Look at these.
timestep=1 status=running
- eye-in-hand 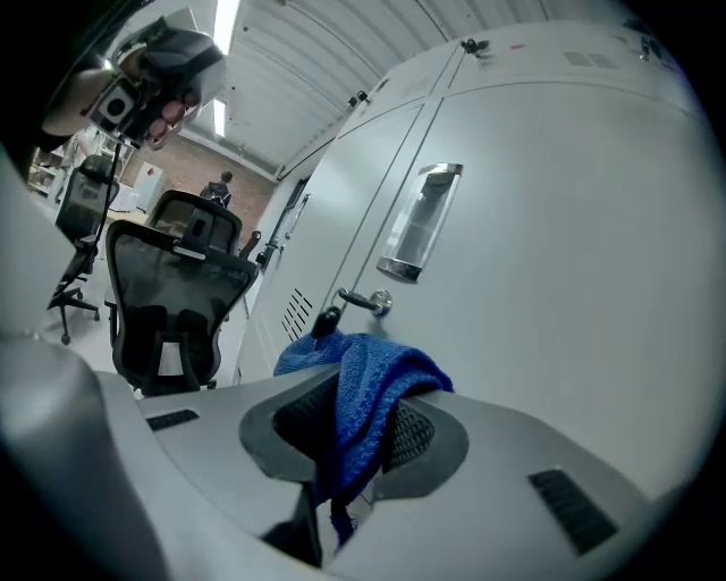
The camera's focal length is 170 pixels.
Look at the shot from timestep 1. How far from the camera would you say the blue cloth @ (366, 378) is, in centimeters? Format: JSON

{"answer_cm": 8.3}

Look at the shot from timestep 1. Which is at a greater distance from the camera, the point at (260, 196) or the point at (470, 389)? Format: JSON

{"answer": "point at (260, 196)"}

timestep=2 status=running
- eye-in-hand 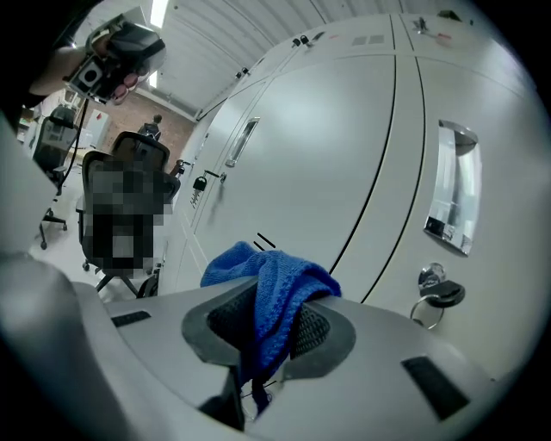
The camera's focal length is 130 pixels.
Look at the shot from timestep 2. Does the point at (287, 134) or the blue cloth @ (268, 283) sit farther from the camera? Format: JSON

{"answer": "point at (287, 134)"}

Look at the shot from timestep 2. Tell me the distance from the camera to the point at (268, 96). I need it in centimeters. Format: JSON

{"answer_cm": 21.4}

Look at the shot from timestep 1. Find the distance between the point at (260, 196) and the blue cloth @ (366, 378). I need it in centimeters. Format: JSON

{"answer_cm": 479.9}

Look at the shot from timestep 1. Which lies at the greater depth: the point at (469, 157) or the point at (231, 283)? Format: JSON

{"answer": "point at (231, 283)"}

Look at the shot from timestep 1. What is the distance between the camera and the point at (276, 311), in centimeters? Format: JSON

{"answer_cm": 27.0}

